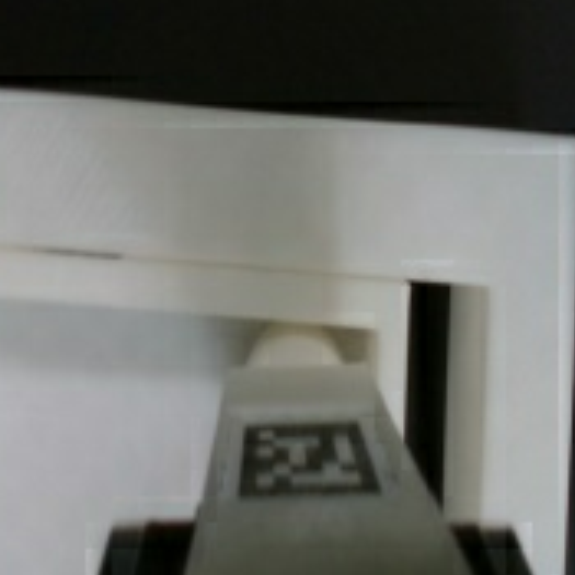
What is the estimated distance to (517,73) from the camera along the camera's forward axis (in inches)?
5.64

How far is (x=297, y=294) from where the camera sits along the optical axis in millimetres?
122

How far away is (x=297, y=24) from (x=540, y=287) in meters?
0.072

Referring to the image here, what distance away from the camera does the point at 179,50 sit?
0.143 m

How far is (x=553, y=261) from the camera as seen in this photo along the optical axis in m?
0.121

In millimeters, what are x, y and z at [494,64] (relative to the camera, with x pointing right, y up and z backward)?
(56, 34, -143)

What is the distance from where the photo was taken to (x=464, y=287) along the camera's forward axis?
0.134 metres

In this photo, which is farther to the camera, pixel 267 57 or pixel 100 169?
pixel 267 57

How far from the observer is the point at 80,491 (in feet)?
0.493

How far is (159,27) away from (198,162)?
0.119ft

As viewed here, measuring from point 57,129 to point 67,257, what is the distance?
0.055 feet

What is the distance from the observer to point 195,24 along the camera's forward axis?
0.143 meters

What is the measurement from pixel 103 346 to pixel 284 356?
55mm

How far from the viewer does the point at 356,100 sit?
14.3 centimetres

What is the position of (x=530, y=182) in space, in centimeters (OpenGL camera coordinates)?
(5.5, 1.3, -12.0)

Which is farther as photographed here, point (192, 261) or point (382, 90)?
point (382, 90)

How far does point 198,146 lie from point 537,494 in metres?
0.091

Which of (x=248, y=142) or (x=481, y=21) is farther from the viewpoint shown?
(x=481, y=21)

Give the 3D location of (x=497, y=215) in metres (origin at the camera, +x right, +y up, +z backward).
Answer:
(0.048, 0.009, -0.120)

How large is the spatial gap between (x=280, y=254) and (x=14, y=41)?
3.32 inches

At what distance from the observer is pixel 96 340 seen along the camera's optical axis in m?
0.147
